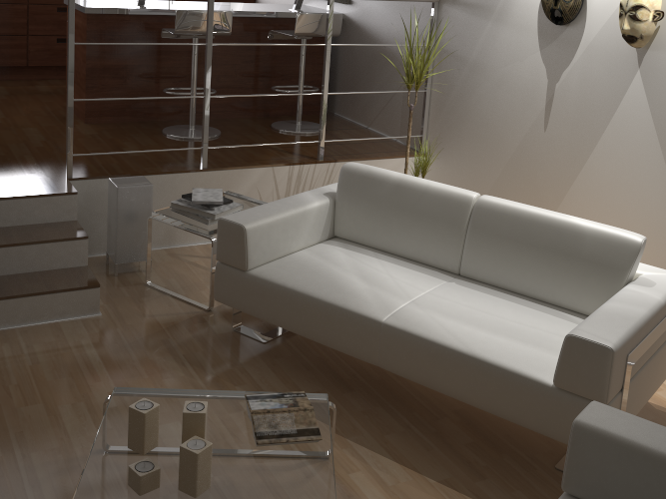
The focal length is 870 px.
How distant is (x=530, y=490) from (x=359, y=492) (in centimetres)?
59

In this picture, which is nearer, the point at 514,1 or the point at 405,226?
the point at 405,226

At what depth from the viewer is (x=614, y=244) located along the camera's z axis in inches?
137

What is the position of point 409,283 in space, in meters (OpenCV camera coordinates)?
(0.32, 0.14, 3.74)

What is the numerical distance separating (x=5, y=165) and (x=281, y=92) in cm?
229

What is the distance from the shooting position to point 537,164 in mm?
4781

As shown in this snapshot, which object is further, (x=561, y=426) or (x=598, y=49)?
(x=598, y=49)

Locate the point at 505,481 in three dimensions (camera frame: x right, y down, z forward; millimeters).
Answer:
(598, 789, 3196)

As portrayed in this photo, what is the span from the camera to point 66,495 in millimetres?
2971

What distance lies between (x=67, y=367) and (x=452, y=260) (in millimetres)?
1673

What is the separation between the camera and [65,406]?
11.3 ft

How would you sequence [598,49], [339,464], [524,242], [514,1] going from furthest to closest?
[514,1], [598,49], [524,242], [339,464]

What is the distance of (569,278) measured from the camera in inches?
141

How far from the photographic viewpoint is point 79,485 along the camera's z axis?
2.60 metres

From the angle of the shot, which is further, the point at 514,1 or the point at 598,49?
the point at 514,1

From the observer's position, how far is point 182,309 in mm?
4318

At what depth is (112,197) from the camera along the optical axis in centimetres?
458

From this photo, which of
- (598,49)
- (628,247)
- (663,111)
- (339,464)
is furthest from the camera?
(598,49)

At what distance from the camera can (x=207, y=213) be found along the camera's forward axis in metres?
4.29

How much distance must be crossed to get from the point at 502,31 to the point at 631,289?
207 cm

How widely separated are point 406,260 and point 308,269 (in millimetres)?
477

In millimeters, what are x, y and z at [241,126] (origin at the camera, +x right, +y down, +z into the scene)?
(-649, -865, 6128)

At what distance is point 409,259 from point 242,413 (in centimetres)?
130
